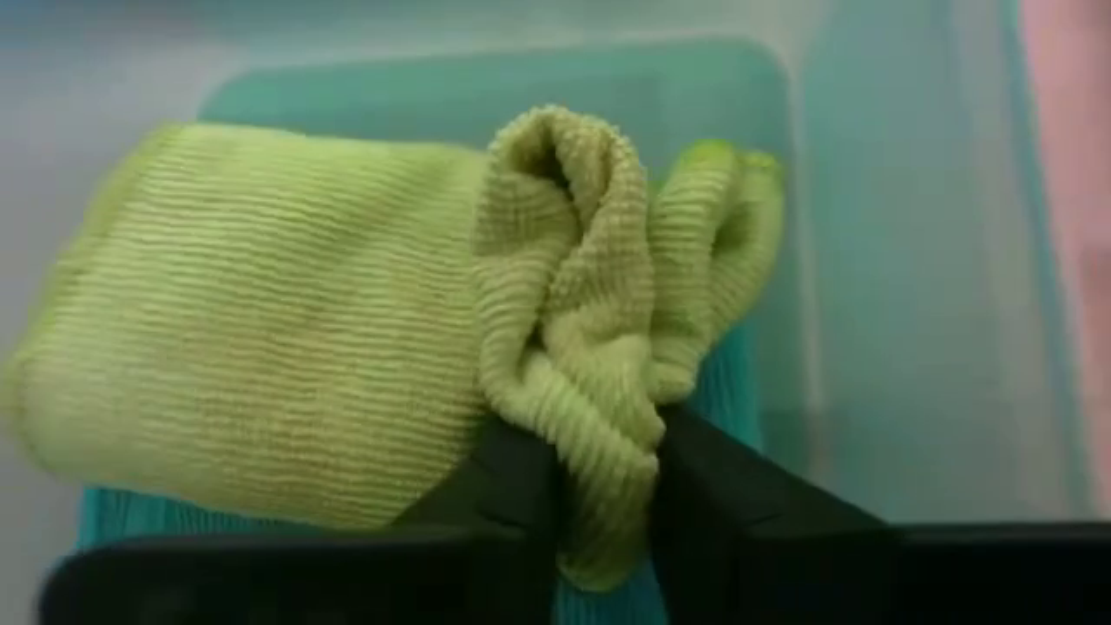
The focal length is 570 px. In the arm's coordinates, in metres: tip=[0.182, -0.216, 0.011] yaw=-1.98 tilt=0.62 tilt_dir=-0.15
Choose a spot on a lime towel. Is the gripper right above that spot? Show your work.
Lime towel: pixel (598, 330)
Where the gripper would land: (606, 405)
Offset right in the image ≈ 0.001 m
Offset up in the image ≈ 0.009 m
Image right, in the arm's axes = (cos(yaw), sin(yaw)) = (cos(-1.98), sin(-1.98)) = (-0.398, -0.917)
Image up, in the arm's axes = (-sin(yaw), cos(yaw)) = (0.917, -0.398)
Move = offset right × image right + offset up × image up = 0.001 × (-0.398, -0.917) + 0.009 × (0.917, -0.398) = (0.008, -0.004) m
Goal = tip + move = (0.182, -0.216) + (0.008, -0.004) = (0.190, -0.220) m
Distance to move = √(0.008² + (-0.004)²) = 0.009 m
Lined up (within 0.02 m)? 0.009 < 0.02, so yes
